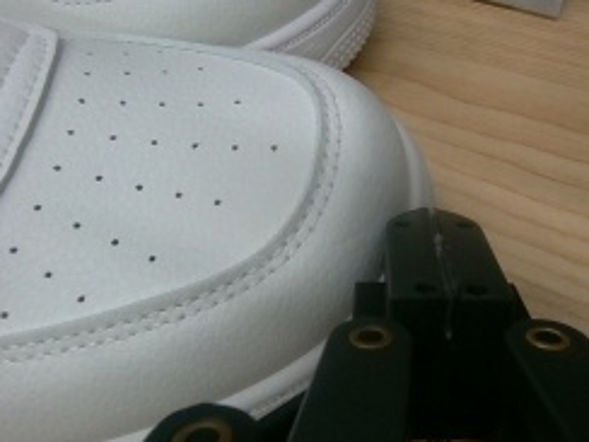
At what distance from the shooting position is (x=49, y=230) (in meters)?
0.093

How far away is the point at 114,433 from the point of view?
0.274 ft

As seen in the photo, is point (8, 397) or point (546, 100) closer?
point (8, 397)

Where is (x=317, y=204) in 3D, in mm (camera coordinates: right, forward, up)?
(4, 88, 3)

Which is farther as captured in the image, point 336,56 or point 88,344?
point 336,56

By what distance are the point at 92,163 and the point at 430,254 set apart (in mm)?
57

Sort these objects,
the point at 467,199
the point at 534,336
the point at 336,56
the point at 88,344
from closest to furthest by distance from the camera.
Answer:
1. the point at 534,336
2. the point at 88,344
3. the point at 467,199
4. the point at 336,56

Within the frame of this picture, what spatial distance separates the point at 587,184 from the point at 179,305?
0.405ft

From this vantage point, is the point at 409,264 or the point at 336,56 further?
the point at 336,56

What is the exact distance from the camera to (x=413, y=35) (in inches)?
7.71

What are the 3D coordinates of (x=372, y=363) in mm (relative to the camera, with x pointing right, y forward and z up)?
(10, 66, -18)

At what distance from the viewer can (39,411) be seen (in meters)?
0.099

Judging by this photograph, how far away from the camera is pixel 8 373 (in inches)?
3.85

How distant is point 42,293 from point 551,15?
0.186m

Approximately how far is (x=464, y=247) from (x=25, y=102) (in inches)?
3.57

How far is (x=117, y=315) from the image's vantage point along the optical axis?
0.321ft

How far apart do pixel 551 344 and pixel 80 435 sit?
7.0 cm

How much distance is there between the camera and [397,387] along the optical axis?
61mm

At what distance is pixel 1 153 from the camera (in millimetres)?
109

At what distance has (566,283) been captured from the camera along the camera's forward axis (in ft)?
0.433

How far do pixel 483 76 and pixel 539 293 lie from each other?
84 millimetres

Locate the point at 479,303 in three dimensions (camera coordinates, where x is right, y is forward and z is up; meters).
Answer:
(0.027, 0.073, -0.012)

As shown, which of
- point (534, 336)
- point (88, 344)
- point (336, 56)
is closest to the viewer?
point (534, 336)
